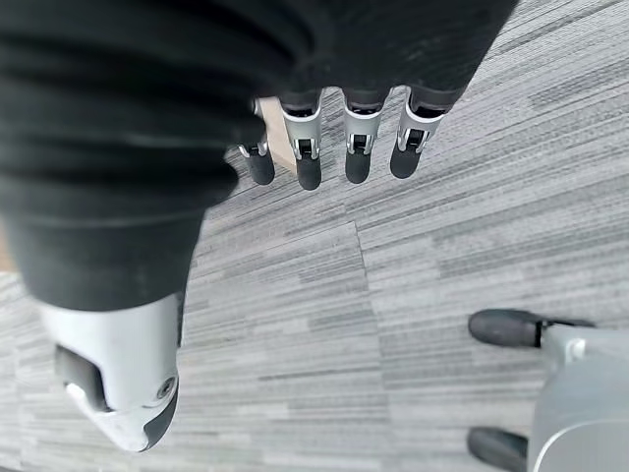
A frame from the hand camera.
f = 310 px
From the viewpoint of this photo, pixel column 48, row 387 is 135.1 cm away.
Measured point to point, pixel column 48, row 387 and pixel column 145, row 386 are 172.7 cm apart.
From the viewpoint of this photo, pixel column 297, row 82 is 6.9 cm away.
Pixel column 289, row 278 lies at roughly 76.2 cm from the camera.
